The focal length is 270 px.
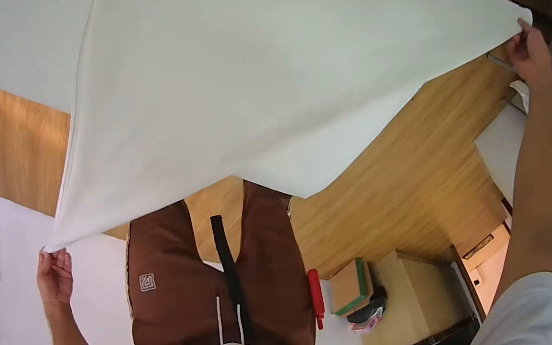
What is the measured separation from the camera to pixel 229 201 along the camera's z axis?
49.89 inches

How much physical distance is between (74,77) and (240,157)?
263 millimetres

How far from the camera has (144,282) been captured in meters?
0.413

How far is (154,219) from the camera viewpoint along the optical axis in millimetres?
489

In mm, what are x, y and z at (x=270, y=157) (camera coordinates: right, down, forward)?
(-8, -23, 412)

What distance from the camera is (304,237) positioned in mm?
1589

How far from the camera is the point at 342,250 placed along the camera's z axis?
5.964 feet

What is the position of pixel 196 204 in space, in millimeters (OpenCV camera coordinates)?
(-354, 144, 1173)

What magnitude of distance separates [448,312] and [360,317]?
84.3 cm

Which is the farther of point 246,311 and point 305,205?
point 305,205

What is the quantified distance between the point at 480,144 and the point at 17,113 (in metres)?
2.475

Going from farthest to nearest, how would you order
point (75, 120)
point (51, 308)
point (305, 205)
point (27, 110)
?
point (305, 205), point (27, 110), point (51, 308), point (75, 120)

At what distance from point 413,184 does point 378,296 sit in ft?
2.956

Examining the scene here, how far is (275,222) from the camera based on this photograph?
0.644 meters

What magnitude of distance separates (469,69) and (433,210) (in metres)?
1.157

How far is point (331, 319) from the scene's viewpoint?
1.858 metres

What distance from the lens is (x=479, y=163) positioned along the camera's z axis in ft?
5.240

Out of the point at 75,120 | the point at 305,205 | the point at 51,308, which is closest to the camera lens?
the point at 75,120

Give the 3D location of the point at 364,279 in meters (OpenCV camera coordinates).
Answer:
(0.641, 0.746, 1.753)

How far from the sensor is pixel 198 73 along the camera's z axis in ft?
0.944

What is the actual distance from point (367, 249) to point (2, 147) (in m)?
2.303

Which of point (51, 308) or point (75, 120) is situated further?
point (51, 308)
